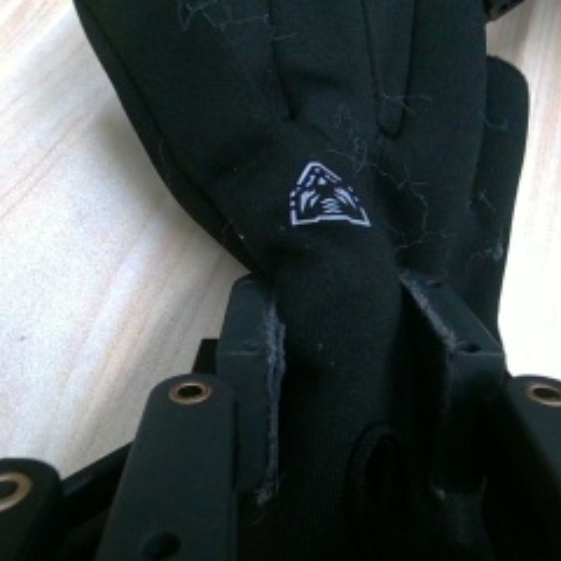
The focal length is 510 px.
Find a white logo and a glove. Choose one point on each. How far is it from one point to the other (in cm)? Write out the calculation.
White logo: pixel (321, 199), depth ≈ 8.9 cm
Glove: pixel (305, 104), depth ≈ 9.5 cm
Offset in the image plane ≈ 1.9 cm
Depth offset = 9.5 − 8.9 = 0.6 cm
Total distance = √(offset in the image plane² + depth offset²) = √(1.9² + 0.6²) = 2.0 cm
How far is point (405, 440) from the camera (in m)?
0.084
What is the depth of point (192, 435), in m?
0.061
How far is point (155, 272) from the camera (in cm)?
11.8
